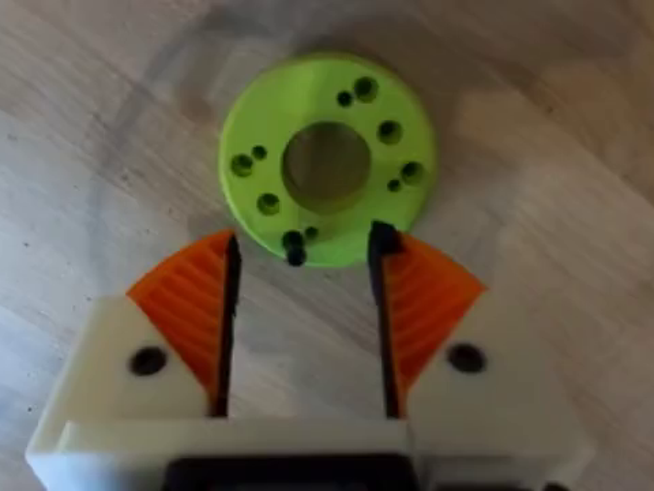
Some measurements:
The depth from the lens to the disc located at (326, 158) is 21 cm.
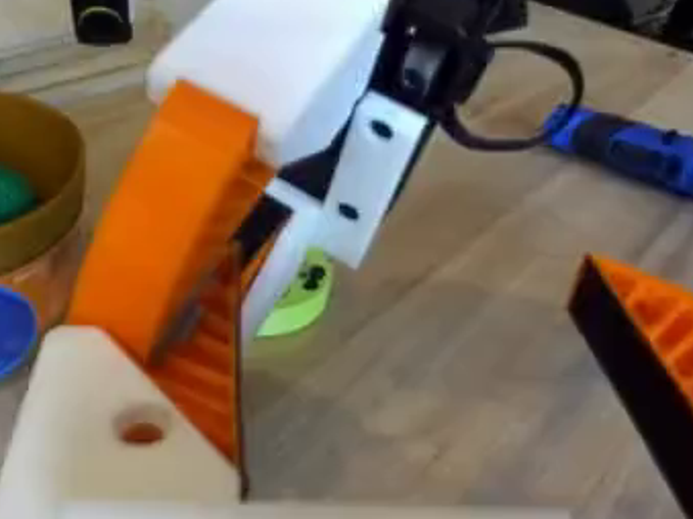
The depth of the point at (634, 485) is 38 cm.
